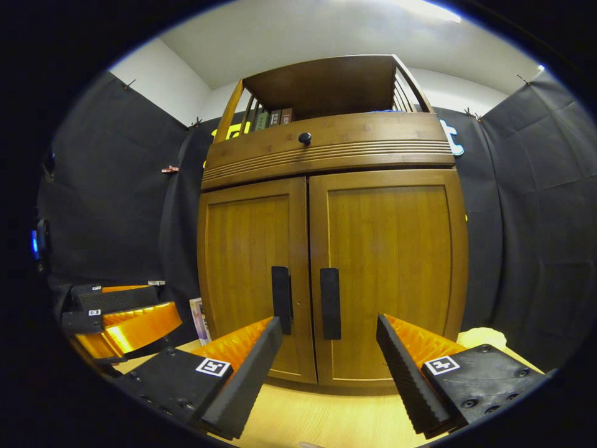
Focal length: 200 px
depth check: point x=489, y=239 beyond the round knob at x=305, y=139?
A. No B. Yes
Answer: B
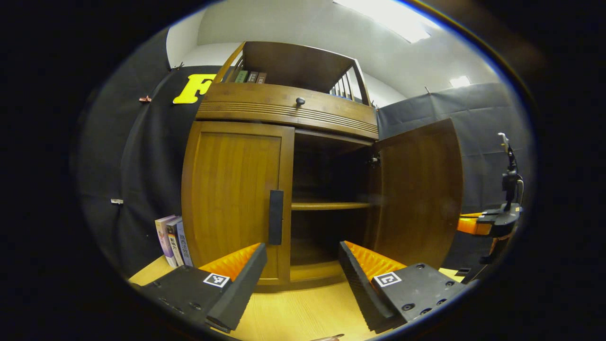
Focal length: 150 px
depth check: point x=312, y=236 beyond the brown wooden shoe cabinet at x=289, y=111?
A. Yes B. No
Answer: A
